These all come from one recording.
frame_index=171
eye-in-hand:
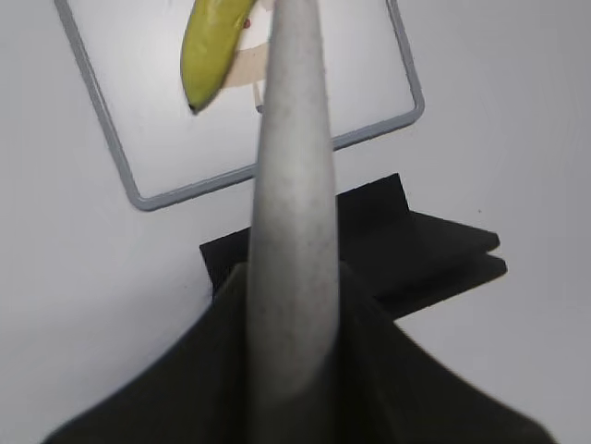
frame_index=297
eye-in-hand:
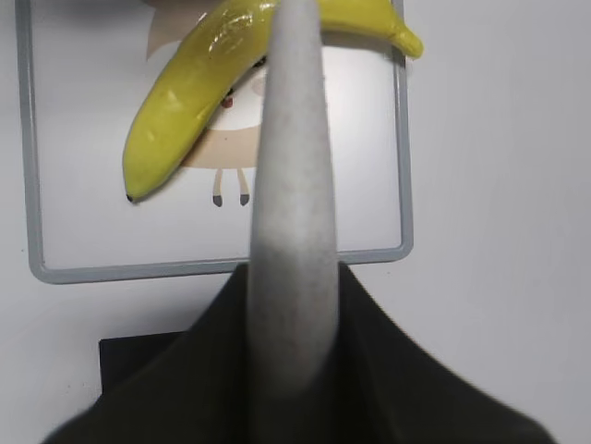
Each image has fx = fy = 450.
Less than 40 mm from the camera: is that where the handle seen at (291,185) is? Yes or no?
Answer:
No.
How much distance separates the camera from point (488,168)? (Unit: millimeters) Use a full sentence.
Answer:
As far as I can tell, point (488,168) is 284 mm from the camera.
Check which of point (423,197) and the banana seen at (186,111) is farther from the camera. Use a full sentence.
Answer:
Of point (423,197) and the banana seen at (186,111), the more remote from the camera is point (423,197).
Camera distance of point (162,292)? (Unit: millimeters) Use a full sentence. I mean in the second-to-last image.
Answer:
The photo places point (162,292) at a depth of 326 mm.
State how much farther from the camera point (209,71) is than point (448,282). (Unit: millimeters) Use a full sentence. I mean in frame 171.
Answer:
The additional distance from the camera to point (209,71), beyond point (448,282), is 61 mm.
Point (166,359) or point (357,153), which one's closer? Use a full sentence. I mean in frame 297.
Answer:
Weighing point (357,153) against point (166,359) for camera distance, the nearer is point (166,359).
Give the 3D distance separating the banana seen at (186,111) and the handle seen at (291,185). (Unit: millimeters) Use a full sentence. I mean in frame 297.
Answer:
Between the banana seen at (186,111) and the handle seen at (291,185), the distance is 162 mm.
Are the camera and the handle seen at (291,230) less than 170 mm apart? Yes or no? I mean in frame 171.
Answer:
Yes.
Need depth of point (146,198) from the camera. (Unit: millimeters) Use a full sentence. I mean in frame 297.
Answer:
From the lens, point (146,198) is about 263 mm away.
